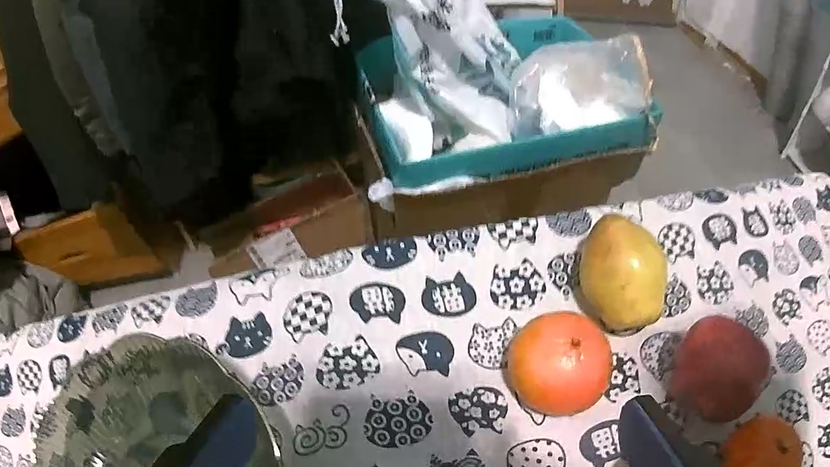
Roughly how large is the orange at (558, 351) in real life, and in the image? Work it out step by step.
Actual size ~ 6.3 cm
Opposite edges: (558, 311), (558, 416)
Size in the image = 416 - 311 = 105 px
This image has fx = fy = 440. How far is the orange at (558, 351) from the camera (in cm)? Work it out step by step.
Depth = focal length * actual size / size in the image = 440 * 6.3 / 105 = 26.4 cm
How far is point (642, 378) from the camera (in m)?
0.29
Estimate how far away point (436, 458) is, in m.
0.24
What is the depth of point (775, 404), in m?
0.26
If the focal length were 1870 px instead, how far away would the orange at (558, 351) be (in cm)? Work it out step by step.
Depth = focal length * actual size / size in the image = 1870 * 6.3 / 105 = 112.2 cm
